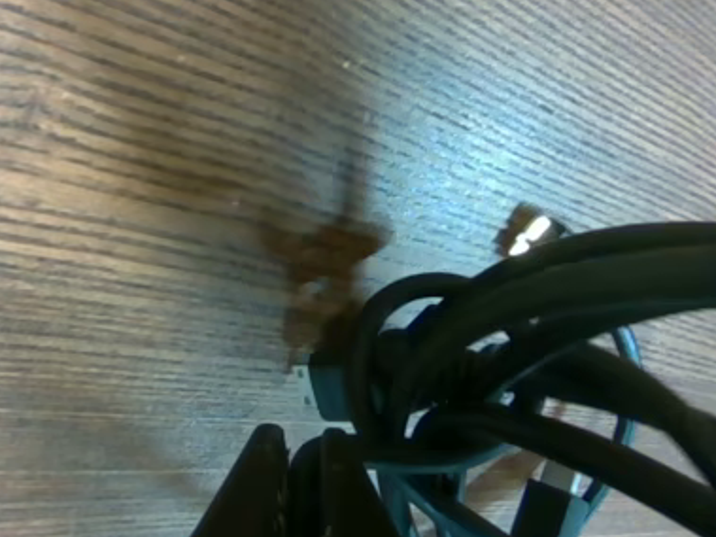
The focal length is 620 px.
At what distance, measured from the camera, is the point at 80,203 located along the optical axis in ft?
0.327

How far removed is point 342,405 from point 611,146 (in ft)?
0.309

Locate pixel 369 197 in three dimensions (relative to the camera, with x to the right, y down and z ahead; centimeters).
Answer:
(0.2, -1.5, 12.9)

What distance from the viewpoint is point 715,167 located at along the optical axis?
0.617ft

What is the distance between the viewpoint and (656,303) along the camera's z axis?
81 millimetres

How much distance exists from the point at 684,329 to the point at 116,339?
19.4cm

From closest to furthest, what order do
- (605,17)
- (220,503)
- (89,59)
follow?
(220,503) < (89,59) < (605,17)

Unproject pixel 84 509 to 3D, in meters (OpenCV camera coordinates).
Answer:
(-0.059, 0.052, 0.129)

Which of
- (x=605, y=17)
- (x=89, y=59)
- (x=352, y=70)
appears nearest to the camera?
(x=89, y=59)

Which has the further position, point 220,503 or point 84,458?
point 84,458

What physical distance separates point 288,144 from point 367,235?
0.097 ft

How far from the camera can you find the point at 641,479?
0.095m

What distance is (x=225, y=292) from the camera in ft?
0.401

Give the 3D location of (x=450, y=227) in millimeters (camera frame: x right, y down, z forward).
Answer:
(21, -10, 146)

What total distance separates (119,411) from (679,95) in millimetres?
158

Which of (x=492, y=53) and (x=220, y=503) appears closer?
(x=220, y=503)

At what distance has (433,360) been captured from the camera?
11.5 centimetres

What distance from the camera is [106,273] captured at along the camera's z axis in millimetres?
108

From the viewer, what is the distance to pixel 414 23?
0.381 feet

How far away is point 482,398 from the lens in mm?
117

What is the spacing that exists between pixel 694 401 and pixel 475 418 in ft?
0.596

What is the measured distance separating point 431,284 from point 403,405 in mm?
27

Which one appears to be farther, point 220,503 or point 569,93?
point 569,93
